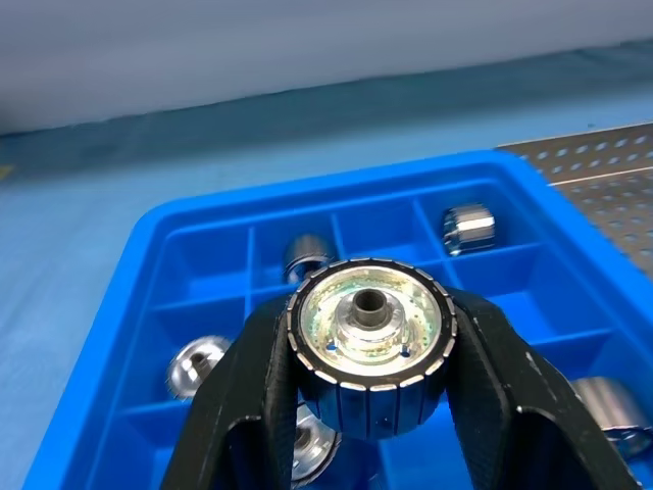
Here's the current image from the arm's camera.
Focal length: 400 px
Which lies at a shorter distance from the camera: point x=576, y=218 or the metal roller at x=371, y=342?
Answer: The metal roller at x=371, y=342.
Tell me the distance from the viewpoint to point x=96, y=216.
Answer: 33.7 cm.
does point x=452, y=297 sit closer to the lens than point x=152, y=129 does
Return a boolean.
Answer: True
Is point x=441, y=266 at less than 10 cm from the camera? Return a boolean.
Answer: False
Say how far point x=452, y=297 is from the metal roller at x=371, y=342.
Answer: 2.2 cm.
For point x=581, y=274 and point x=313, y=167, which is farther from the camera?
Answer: Point x=313, y=167.
